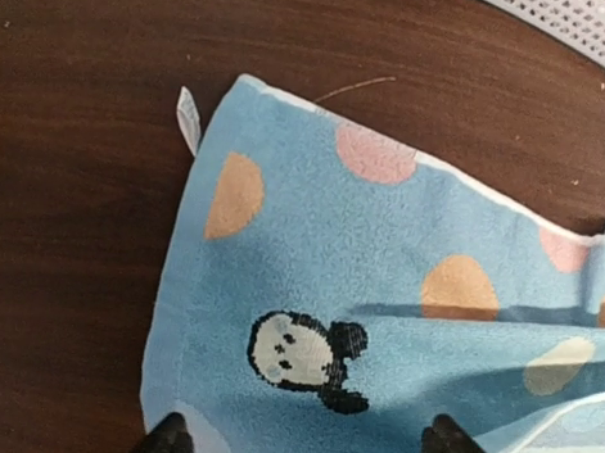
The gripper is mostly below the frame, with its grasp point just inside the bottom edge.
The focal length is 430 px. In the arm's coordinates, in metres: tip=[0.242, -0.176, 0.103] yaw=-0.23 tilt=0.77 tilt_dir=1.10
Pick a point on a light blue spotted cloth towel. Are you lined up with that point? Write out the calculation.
Light blue spotted cloth towel: pixel (353, 291)
Where the gripper would land, going straight down: (261, 397)
Offset right in the image ≈ 0.043 m
Offset up in the image ≈ 0.049 m
Image right, in the arm's axes = (cos(yaw), sin(yaw)) = (cos(-0.23), sin(-0.23)) = (0.974, -0.228)
Image up, in the arm's axes = (-sin(yaw), cos(yaw)) = (0.228, 0.974)
Move = offset right × image right + offset up × image up = 0.043 × (0.974, -0.228) + 0.049 × (0.228, 0.974) = (0.053, 0.038) m
Target = tip + move = (0.242, -0.176) + (0.053, 0.038) = (0.295, -0.138) m
Distance to move = √(0.053² + 0.038²) = 0.065 m
Lined up (within 0.02 m)? 0.065 ≥ 0.02, so no
